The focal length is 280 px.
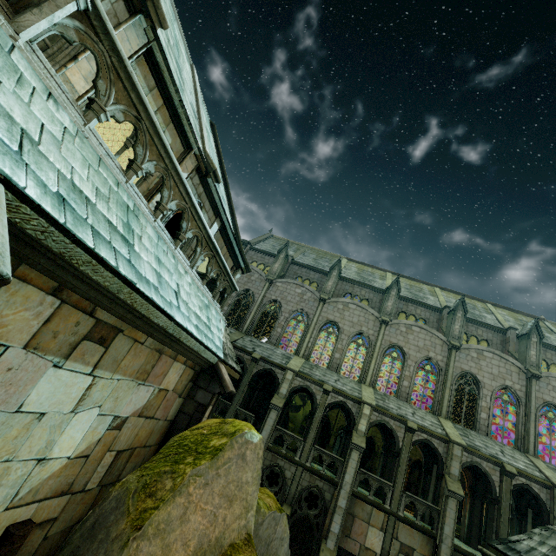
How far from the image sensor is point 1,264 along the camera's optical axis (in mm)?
1720

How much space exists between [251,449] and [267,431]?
52.8 ft

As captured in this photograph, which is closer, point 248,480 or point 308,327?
point 248,480

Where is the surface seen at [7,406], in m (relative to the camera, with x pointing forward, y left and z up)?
(3.12, 3.04, -1.44)

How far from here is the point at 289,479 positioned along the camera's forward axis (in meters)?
18.5

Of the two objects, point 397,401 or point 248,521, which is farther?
point 397,401

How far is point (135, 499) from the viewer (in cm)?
398

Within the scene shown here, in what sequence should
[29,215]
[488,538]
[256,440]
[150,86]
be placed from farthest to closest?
[488,538], [150,86], [256,440], [29,215]

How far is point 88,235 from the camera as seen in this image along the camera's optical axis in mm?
3049

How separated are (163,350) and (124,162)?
16434 millimetres

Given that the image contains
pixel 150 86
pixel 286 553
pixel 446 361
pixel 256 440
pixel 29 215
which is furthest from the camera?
pixel 446 361

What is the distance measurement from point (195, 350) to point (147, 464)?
2.17 metres

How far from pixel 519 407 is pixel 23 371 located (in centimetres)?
3051

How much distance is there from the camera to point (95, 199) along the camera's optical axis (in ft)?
11.6

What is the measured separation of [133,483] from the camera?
4.20m

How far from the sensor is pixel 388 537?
16750mm

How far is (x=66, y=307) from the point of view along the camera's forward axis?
3.39m

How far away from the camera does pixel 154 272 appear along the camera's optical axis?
4.77 m

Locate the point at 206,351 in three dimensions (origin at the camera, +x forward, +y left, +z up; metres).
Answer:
(6.77, 1.74, -1.79)

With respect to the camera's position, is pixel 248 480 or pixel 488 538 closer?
pixel 248 480

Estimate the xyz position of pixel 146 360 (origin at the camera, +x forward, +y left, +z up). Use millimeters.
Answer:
(5223, 2473, -1559)

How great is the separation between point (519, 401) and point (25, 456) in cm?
3023

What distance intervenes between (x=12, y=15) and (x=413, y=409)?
2645 centimetres
